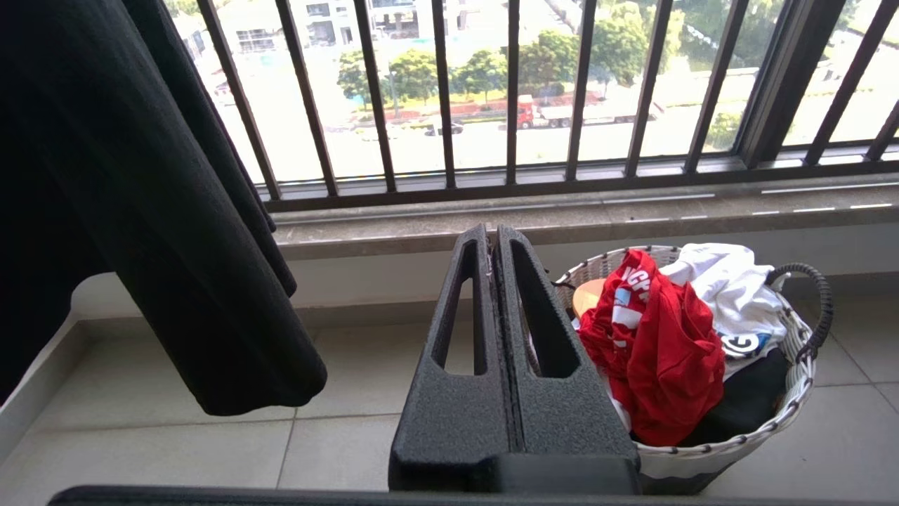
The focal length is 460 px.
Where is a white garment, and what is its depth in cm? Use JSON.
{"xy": [713, 266], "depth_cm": 70.1}
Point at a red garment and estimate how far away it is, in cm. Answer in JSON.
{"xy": [650, 339], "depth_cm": 54.0}
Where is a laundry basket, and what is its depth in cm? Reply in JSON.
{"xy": [678, 469], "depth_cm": 56.9}
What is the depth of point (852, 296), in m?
1.054
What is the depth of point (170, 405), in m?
1.018
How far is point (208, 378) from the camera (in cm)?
40.1
